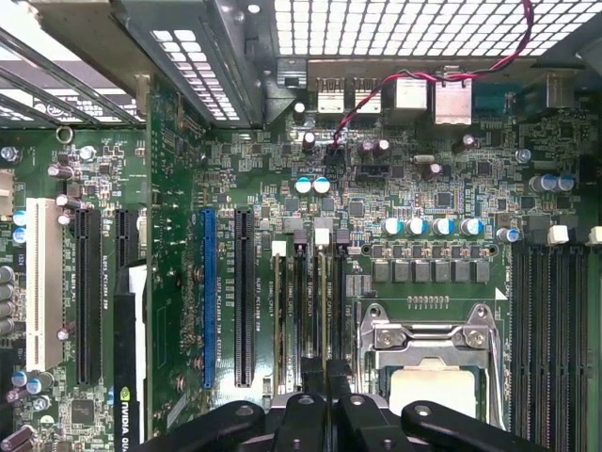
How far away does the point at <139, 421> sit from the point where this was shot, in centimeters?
12.6 cm
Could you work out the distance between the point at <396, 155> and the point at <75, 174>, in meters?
0.169 m
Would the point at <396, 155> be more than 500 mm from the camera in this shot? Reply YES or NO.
NO
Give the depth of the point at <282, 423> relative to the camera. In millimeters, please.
102 mm
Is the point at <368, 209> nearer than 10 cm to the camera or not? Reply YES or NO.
NO
